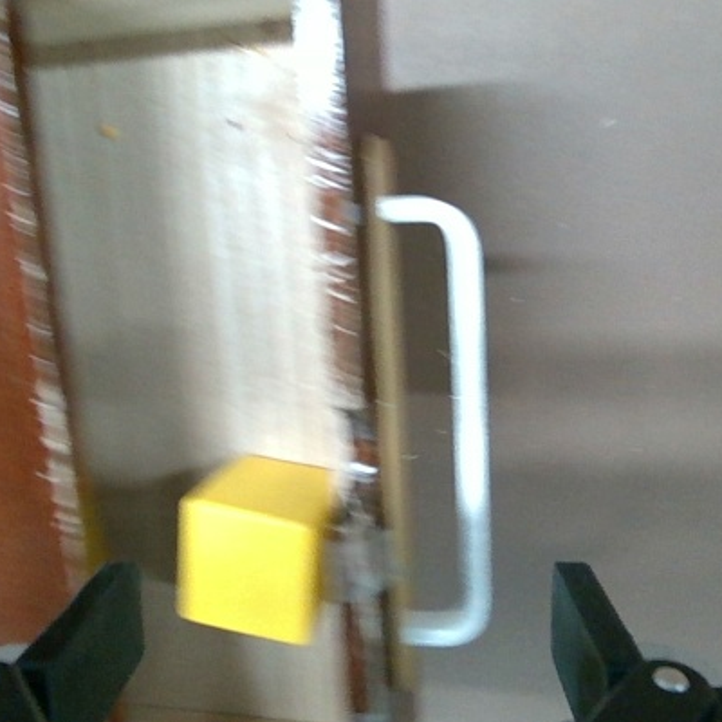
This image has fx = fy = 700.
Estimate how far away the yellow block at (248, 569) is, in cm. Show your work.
Actual size ≈ 6.4 cm
Endpoints: (239, 632), (266, 457)
Apparent size = √((266 - 239)² + (632 - 457)²) = 177 px
Depth = focal length · actual size / apparent size = 700 · 6.4 / 177 = 25.3 cm
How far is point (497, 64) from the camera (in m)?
0.362
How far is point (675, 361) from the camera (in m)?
0.370
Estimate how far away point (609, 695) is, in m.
0.106
